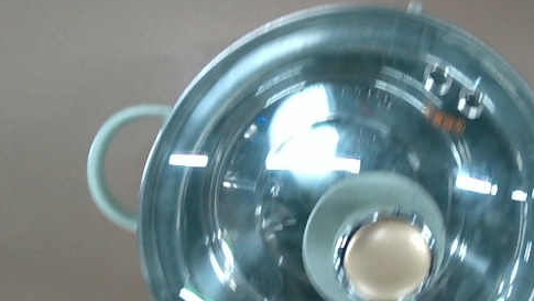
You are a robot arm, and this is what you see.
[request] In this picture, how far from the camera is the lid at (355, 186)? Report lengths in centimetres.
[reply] 21.2 centimeters
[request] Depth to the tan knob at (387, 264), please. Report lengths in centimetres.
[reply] 18.6 centimeters
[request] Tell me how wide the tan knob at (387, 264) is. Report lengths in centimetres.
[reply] 3.7 centimeters
